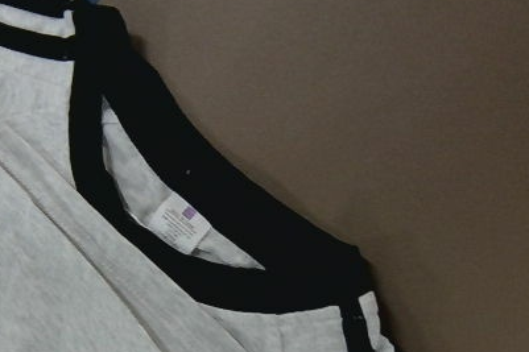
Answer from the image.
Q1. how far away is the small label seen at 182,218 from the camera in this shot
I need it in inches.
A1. 11.5 in

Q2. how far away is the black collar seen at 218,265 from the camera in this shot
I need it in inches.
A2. 11.4 in

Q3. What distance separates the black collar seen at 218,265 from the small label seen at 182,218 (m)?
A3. 0.029 m

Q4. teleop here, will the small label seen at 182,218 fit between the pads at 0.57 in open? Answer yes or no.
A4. no

